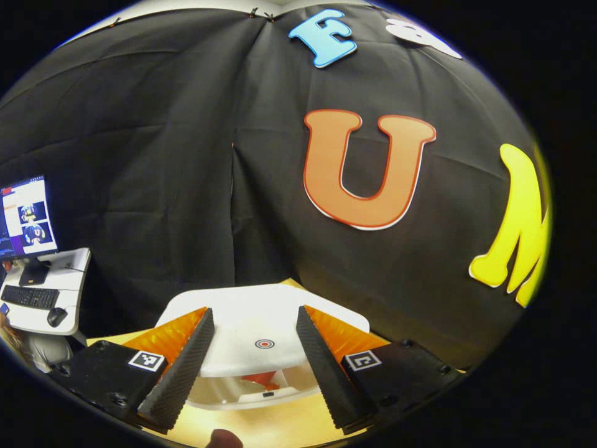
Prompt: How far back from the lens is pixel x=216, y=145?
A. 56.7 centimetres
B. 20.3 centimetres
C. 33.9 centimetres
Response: A. 56.7 centimetres

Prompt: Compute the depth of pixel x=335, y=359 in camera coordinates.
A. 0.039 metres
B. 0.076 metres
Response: B. 0.076 metres

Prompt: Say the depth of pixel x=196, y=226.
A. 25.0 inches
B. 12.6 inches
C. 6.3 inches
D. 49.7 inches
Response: A. 25.0 inches

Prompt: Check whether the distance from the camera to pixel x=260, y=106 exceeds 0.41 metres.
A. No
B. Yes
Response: B. Yes

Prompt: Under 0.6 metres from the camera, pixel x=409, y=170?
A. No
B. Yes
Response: B. Yes

